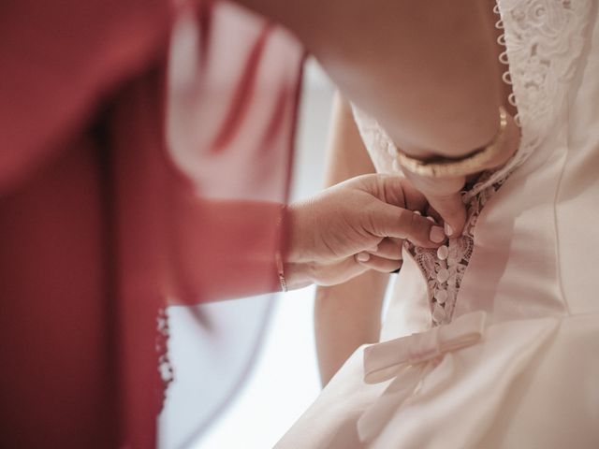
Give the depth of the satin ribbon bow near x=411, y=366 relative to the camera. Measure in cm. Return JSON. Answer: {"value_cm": 65.9}
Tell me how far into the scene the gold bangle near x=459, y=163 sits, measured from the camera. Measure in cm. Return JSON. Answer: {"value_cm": 59.7}
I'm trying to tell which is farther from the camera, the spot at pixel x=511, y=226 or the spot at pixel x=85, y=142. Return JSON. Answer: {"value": "spot at pixel x=511, y=226"}
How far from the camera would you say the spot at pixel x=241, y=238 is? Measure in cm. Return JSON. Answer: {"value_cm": 58.1}
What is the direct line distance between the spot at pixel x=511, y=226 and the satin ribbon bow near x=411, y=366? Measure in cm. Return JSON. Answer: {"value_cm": 12.6}
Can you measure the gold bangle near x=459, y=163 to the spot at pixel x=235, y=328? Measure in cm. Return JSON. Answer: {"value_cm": 18.6}
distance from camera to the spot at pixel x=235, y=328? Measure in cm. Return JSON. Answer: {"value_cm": 58.2}
